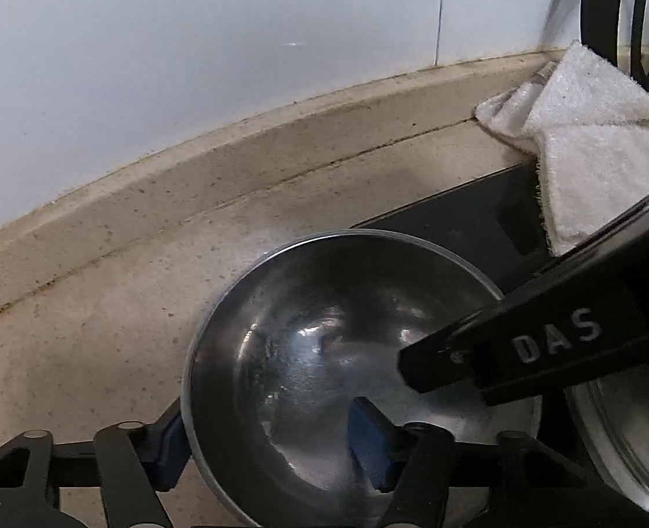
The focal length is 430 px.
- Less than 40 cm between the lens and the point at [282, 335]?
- Yes.
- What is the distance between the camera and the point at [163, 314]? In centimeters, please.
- In this image, the depth of the point at [163, 314] is roughly 20.6 cm.
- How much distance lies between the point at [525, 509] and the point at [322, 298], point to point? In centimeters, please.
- The distance from the point at [525, 509] to the point at [322, 298] is 10.9 cm.
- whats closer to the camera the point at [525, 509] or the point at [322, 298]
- Between the point at [322, 298] and the point at [525, 509], the nearer to the camera turns out to be the point at [525, 509].
